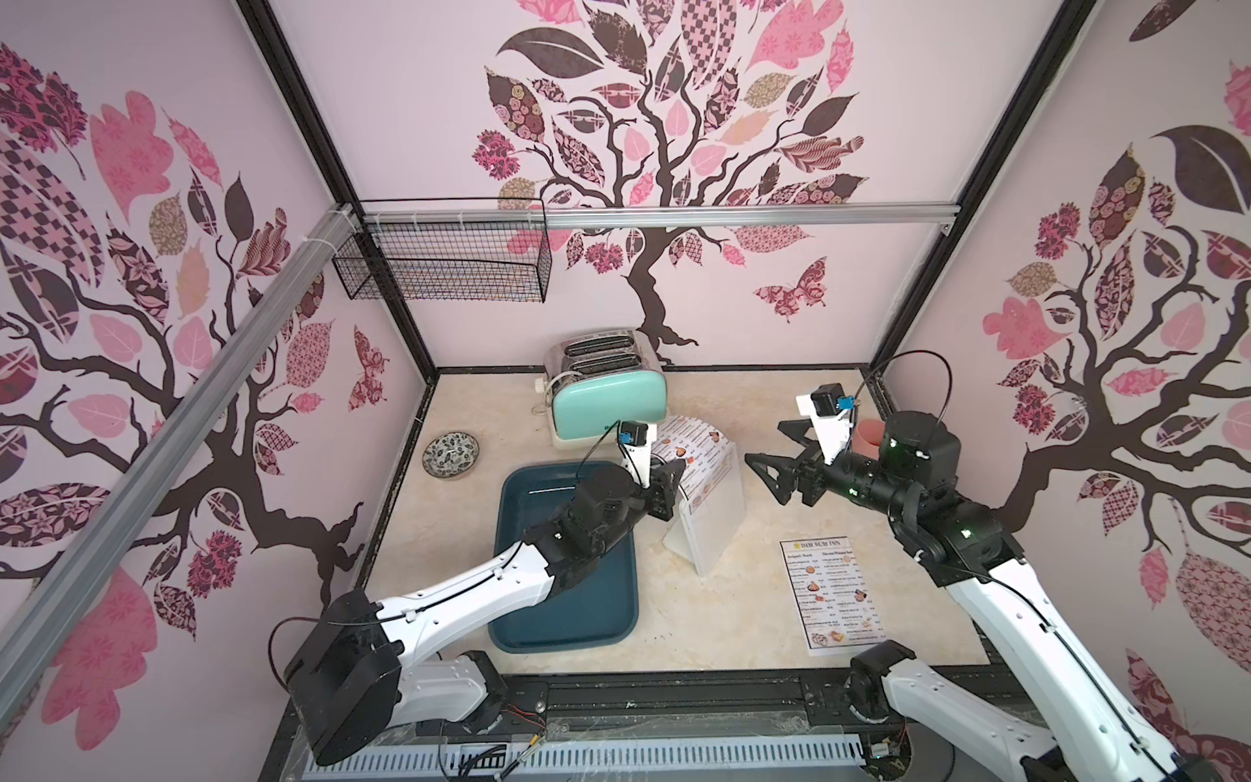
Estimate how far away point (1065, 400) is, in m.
0.74
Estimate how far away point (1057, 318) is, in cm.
75.5
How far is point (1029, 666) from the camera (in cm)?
42.7
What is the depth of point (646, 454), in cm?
66.5
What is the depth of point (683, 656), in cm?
80.2
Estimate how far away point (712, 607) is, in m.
0.86
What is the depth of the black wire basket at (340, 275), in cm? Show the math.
Opposite edges: (332, 252), (347, 298)
True span ≈ 8.3 cm
Span in the image = √((347 - 332)² + (298 - 252)²) = 48 px
Focal length ≈ 470 px
Depth = focal length · true span / span in the image = 470 · 8.3 / 48 = 81.3 cm
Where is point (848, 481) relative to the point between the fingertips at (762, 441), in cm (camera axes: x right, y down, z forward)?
7.5, 4.2, -10.1
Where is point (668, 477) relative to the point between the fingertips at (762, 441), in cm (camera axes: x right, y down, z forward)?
-13.1, 5.5, 2.6
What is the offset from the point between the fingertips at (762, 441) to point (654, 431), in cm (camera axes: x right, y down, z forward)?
-15.1, -1.4, 1.0
